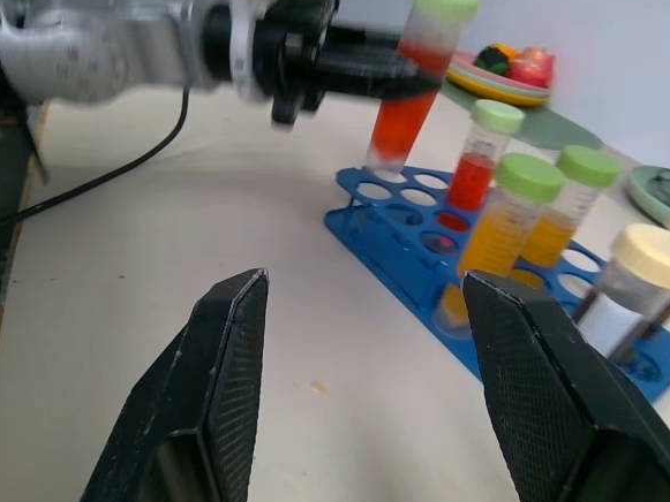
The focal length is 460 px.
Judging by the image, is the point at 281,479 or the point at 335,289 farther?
the point at 335,289

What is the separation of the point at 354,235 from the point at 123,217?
0.163 metres

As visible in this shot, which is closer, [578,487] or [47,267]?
[578,487]

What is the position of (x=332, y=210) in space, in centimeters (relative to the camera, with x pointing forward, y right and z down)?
(36.7, -0.2, -3.3)

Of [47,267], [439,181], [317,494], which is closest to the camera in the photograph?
[317,494]

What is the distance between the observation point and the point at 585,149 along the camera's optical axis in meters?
0.278

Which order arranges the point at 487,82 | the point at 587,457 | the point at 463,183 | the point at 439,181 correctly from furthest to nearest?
the point at 487,82 > the point at 439,181 > the point at 463,183 > the point at 587,457

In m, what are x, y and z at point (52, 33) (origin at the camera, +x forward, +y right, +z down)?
(0.235, -0.149, -0.115)

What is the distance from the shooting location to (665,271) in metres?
0.182

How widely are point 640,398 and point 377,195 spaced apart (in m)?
0.290

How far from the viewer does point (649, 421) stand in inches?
2.32

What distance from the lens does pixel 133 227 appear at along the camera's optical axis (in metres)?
0.304

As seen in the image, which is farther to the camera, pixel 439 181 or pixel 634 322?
pixel 439 181

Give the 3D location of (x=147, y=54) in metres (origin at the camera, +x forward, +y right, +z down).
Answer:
(0.255, -0.106, -0.111)

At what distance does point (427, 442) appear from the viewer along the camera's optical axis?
0.731 feet

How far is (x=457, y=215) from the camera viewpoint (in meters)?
0.331

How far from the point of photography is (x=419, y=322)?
297mm

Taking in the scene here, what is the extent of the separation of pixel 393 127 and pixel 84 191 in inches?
8.84

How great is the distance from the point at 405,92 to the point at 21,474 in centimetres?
25.1

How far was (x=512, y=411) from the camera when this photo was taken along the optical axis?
0.252ft

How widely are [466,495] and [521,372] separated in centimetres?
16.4

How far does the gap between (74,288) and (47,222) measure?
0.220 ft

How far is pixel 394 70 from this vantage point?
0.241 m
